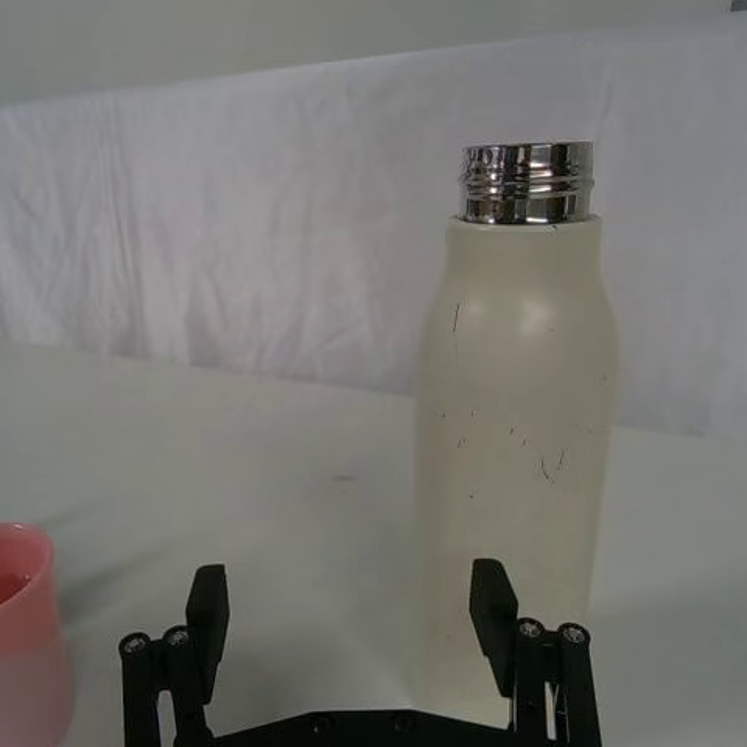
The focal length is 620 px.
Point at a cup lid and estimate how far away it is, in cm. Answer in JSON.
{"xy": [528, 184], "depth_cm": 15.8}
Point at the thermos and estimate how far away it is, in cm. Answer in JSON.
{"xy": [517, 452], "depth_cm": 17.1}
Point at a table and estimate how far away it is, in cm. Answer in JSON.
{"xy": [213, 452], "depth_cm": 51.9}
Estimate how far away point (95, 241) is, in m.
0.79
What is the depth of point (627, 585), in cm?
33.1
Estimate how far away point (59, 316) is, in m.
0.86
